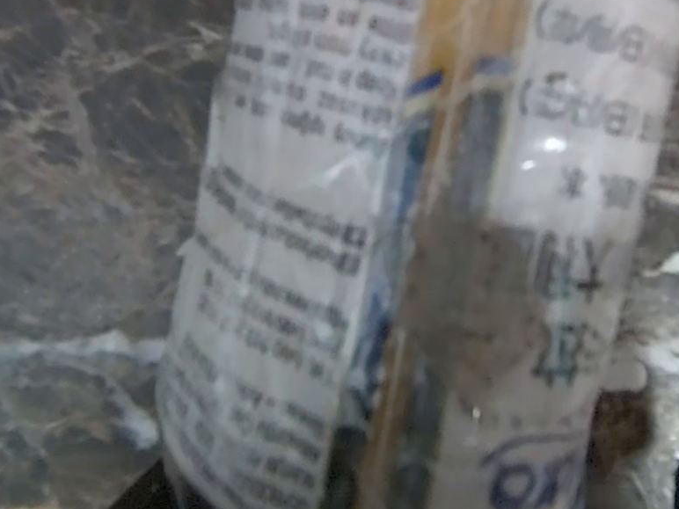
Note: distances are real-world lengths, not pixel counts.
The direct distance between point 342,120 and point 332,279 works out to 0.017m.
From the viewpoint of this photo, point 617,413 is 0.105m away.
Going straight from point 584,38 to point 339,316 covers 0.041m.
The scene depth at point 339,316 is 0.069m.
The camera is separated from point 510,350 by 0.068m.
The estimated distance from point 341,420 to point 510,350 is 0.020m.
